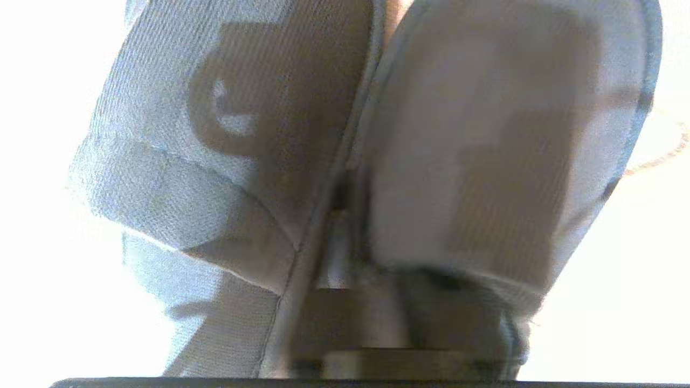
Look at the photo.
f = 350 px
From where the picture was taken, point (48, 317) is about 16cm away.
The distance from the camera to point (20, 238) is 16cm.
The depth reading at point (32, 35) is 15cm.
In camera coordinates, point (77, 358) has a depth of 16cm.
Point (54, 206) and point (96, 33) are 8cm apart.
